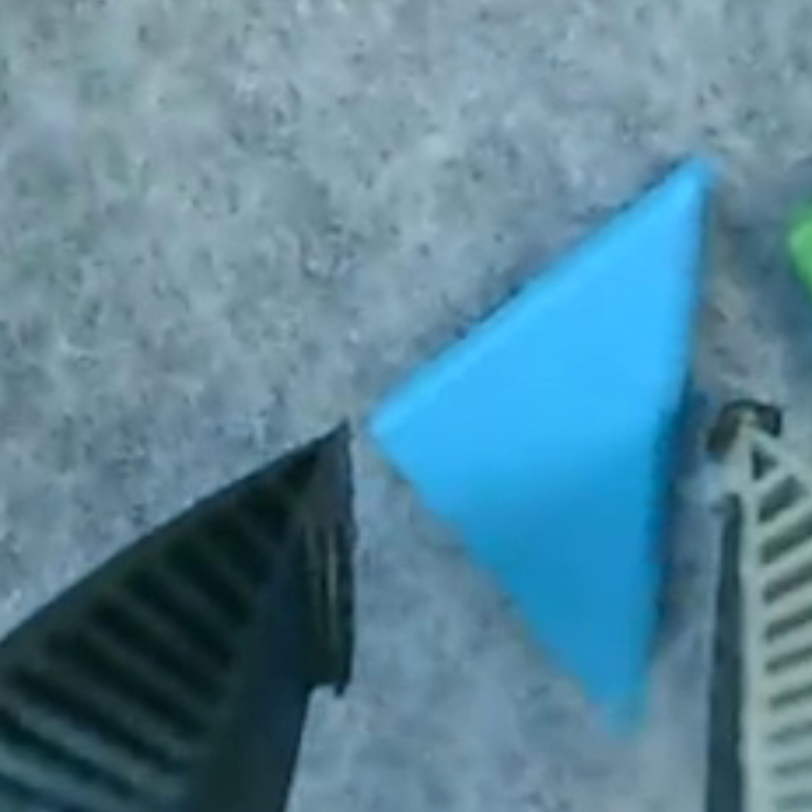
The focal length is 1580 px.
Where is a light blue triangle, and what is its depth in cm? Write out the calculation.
Location: (533, 435)
Opposite edges: (382, 405), (673, 444)
Apparent span = √((673 - 382)² + (444 - 405)²) = 294 px
Actual span ≈ 2.3 cm
Distance = focal length × actual span / apparent span = 1580 × 2.3 / 294 = 12.4 cm
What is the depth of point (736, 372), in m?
0.129
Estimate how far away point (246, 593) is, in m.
0.107
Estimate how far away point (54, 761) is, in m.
0.090
